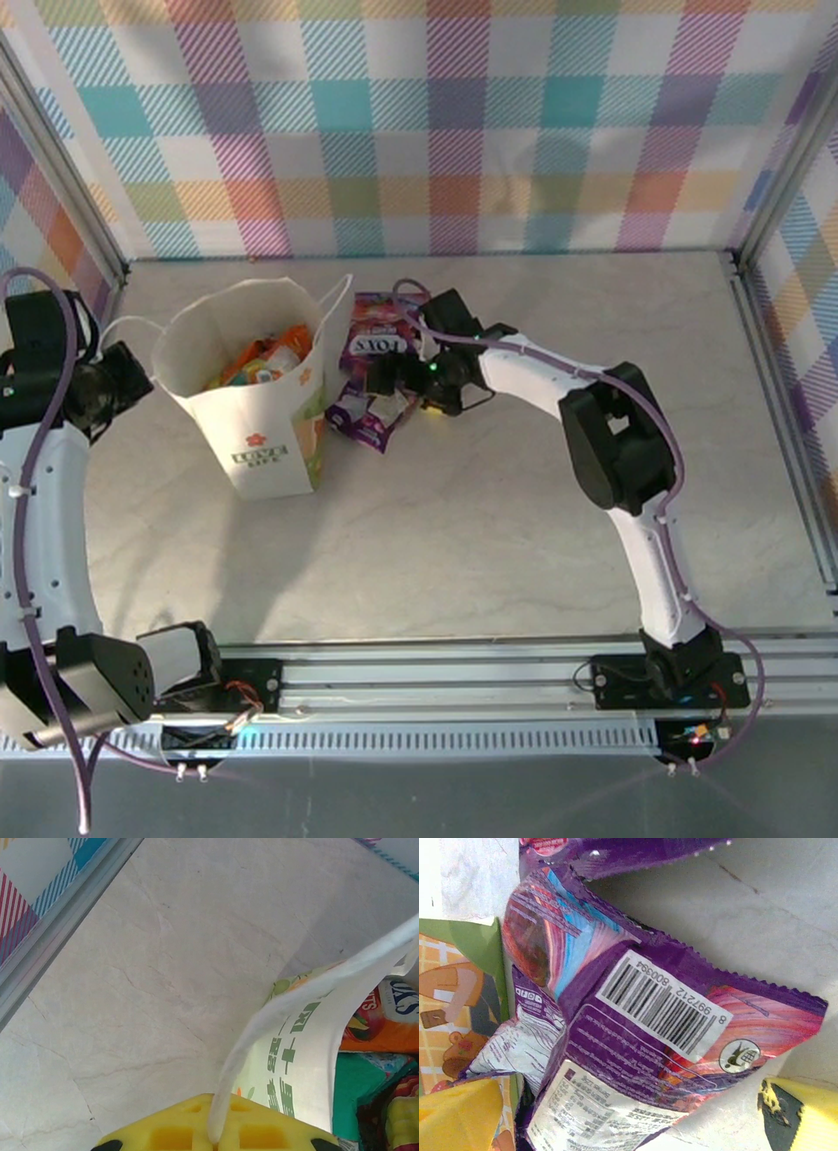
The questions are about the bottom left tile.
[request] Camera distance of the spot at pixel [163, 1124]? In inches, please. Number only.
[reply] 2.8
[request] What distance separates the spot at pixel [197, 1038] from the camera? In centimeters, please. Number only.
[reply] 34.9
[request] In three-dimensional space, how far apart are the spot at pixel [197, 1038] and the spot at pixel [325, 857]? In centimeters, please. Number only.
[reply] 34.0
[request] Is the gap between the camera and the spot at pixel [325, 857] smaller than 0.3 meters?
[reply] No.
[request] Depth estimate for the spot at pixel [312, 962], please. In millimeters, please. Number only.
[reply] 403
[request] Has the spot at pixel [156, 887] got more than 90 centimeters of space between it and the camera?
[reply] No.
